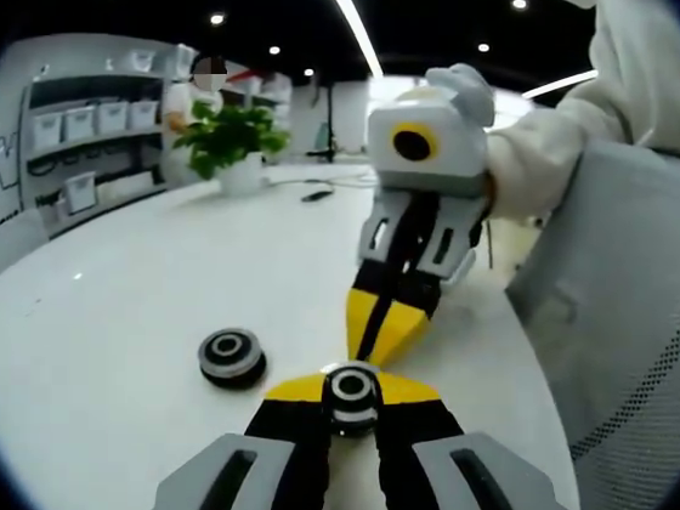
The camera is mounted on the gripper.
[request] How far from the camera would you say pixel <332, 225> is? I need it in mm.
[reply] 423 mm
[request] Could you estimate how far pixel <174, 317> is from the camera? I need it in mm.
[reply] 192 mm
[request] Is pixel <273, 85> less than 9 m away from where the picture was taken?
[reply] Yep
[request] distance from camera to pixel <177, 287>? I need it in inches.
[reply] 9.5 in
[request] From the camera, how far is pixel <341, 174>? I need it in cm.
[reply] 111.7 cm
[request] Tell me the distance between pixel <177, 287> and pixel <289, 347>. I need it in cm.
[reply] 16.1 cm
